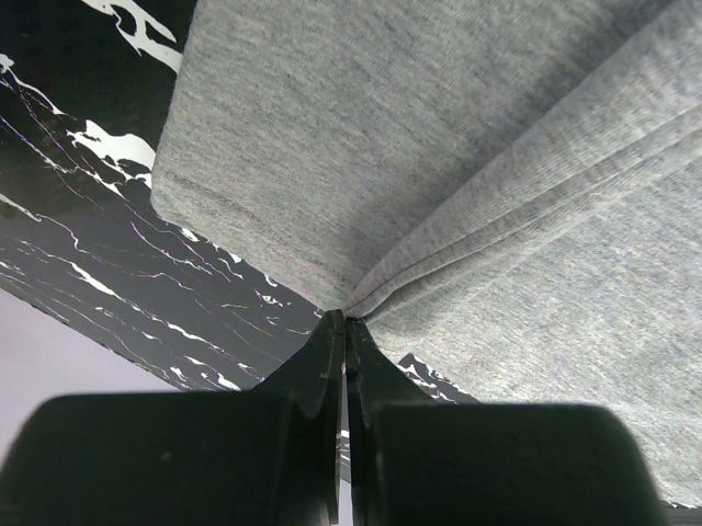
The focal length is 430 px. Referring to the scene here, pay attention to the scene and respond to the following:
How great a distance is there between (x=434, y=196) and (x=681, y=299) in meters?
0.073

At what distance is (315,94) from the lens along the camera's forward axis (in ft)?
0.352

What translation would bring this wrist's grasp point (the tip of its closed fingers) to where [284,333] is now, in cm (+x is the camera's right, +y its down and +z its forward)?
(-3.2, 1.4, 6.2)

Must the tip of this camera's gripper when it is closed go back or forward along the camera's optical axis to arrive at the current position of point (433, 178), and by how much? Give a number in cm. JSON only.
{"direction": "back", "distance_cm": 3.5}

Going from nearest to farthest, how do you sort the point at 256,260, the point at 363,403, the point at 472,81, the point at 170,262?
the point at 363,403
the point at 472,81
the point at 256,260
the point at 170,262

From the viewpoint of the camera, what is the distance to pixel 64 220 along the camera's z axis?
0.204 metres

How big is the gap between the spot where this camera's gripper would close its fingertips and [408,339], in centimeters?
2.7

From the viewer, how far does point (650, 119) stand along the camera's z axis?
0.084 meters

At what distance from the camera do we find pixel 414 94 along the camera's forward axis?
9.9cm

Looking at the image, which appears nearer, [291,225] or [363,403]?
[363,403]

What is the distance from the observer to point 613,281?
119mm

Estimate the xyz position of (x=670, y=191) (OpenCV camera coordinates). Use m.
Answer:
(0.072, -0.017, 0.095)

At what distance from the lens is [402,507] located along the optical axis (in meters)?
0.029

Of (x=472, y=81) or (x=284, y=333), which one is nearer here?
(x=472, y=81)

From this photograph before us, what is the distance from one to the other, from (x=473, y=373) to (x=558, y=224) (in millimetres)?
86

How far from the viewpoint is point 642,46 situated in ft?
0.253

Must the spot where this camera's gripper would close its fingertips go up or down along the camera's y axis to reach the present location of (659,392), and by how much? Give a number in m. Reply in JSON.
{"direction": "down", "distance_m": 0.024}

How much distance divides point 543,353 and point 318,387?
0.336 ft

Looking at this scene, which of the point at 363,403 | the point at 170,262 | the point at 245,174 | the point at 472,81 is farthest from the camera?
the point at 170,262

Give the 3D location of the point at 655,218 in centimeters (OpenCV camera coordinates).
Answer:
(7.3, -1.2, 10.1)

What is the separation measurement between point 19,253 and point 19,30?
0.176 meters

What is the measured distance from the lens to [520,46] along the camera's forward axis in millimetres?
85

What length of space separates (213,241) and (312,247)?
0.148 ft

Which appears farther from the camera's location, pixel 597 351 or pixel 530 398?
pixel 530 398

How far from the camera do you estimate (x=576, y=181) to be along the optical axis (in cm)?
9.9

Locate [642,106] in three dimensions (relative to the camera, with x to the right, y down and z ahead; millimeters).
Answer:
(57, -31, 83)

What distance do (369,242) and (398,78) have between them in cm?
5.5
